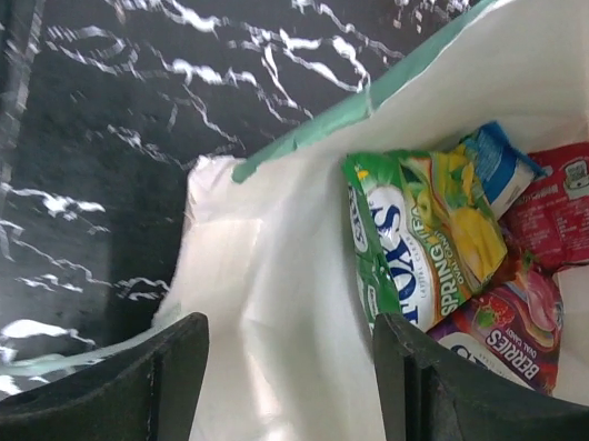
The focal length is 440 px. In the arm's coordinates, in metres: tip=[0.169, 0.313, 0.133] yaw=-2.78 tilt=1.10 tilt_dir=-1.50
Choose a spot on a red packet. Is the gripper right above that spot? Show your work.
Red packet: pixel (565, 212)
Spot straight below the gripper: (195, 325)
Offset right in the picture: about 0.235 m
Offset up in the picture: about 0.080 m
Picture right, in the arm's axes = (cos(yaw), sin(yaw)) = (cos(-2.78), sin(-2.78)) = (-0.935, -0.354)
Picture up, in the arm's axes = (-sin(yaw), cos(yaw)) = (0.354, -0.935)
Move = offset right * picture right + offset up * picture up = 0.235 * (-0.935, -0.354) + 0.080 * (0.354, -0.935) = (-0.191, -0.158) m
Goal = tip + move = (0.169, 0.313) + (-0.191, -0.158) = (-0.022, 0.155) m
Length of the move = sqrt((-0.191)^2 + (-0.158)^2) = 0.248 m
Lined up (within 0.02 m)? 0.248 >= 0.02, so no
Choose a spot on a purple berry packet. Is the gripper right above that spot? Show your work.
Purple berry packet: pixel (503, 339)
Spot straight below the gripper: (195, 325)
Offset right in the picture: about 0.187 m
Offset up in the picture: about -0.009 m
Picture right, in the arm's axes = (cos(yaw), sin(yaw)) = (cos(-2.78), sin(-2.78)) = (-0.935, -0.354)
Picture up, in the arm's axes = (-sin(yaw), cos(yaw)) = (0.354, -0.935)
Move = offset right * picture right + offset up * picture up = 0.187 * (-0.935, -0.354) + (-0.009) * (0.354, -0.935) = (-0.178, -0.058) m
Goal = tip + move = (0.169, 0.313) + (-0.178, -0.058) = (-0.009, 0.255) m
Length of the move = sqrt((-0.178)^2 + (-0.058)^2) = 0.187 m
Lined up (within 0.02 m)? 0.187 >= 0.02, so no
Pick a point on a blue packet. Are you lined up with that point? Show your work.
Blue packet: pixel (500, 159)
Spot straight below the gripper: (195, 325)
Offset right in the picture: about 0.180 m
Offset up in the picture: about 0.112 m
Picture right, in the arm's axes = (cos(yaw), sin(yaw)) = (cos(-2.78), sin(-2.78)) = (-0.935, -0.354)
Picture up, in the arm's axes = (-sin(yaw), cos(yaw)) = (0.354, -0.935)
Move = offset right * picture right + offset up * picture up = 0.180 * (-0.935, -0.354) + 0.112 * (0.354, -0.935) = (-0.129, -0.168) m
Goal = tip + move = (0.169, 0.313) + (-0.129, -0.168) = (0.040, 0.145) m
Length of the move = sqrt((-0.129)^2 + (-0.168)^2) = 0.212 m
Lined up (within 0.02 m)? 0.212 >= 0.02, so no
